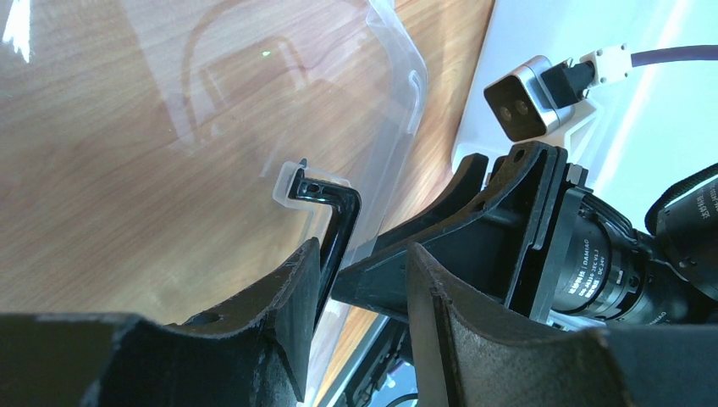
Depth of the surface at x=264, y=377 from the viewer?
6.3 cm
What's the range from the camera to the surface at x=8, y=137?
7.3 cm
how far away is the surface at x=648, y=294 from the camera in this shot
19.4 cm
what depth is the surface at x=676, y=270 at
18.4 cm
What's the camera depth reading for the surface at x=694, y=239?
17.2 cm
